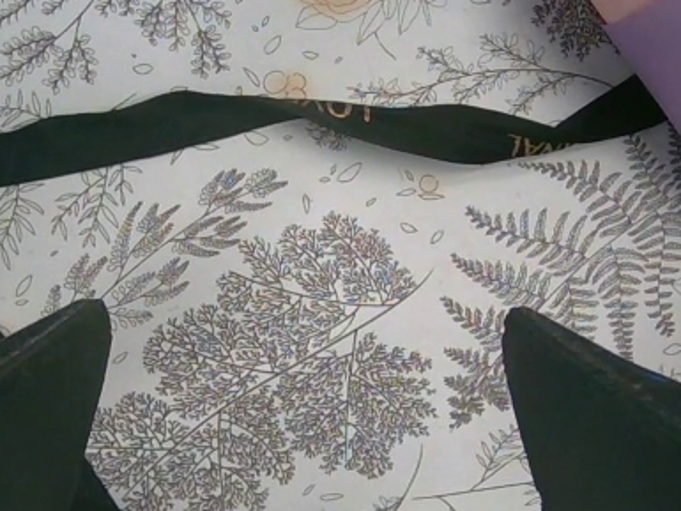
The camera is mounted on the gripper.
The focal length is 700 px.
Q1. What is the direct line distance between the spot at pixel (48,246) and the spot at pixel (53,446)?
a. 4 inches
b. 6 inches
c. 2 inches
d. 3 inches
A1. b

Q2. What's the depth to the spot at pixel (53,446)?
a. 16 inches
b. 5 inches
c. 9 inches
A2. b

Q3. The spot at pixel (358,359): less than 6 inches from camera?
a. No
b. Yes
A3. a

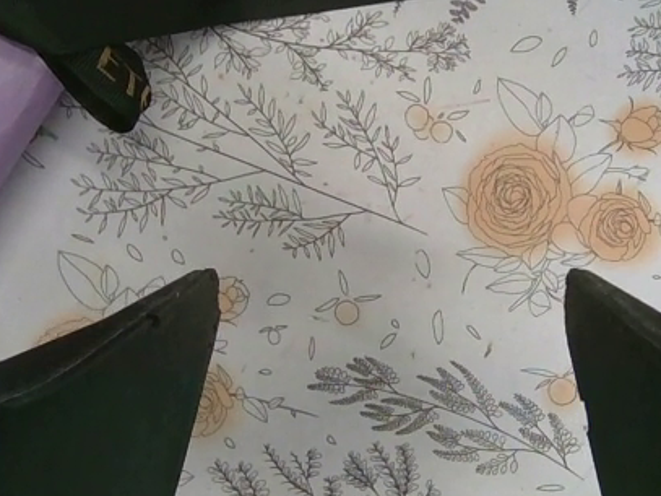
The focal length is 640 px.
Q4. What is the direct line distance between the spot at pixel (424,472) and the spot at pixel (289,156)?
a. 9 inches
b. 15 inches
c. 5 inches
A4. c

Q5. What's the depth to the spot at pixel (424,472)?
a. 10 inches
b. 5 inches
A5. a

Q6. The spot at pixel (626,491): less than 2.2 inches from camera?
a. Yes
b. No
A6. b

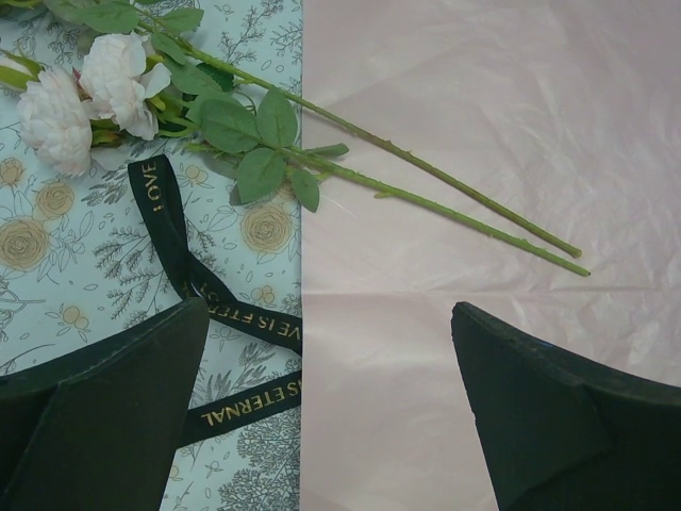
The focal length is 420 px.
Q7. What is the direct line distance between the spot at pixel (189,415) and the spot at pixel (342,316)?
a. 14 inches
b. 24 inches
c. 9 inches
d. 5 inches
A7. d

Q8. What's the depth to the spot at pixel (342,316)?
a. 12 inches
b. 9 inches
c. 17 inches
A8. a

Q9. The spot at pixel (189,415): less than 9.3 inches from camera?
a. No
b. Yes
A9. a

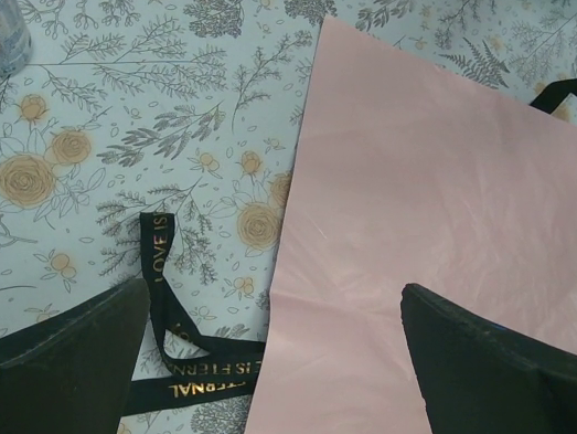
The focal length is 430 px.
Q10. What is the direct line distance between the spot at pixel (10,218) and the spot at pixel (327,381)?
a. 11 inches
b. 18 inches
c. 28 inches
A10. a

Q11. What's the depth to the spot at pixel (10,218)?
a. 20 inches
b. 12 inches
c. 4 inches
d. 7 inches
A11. b

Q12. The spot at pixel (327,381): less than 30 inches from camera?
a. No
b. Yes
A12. b

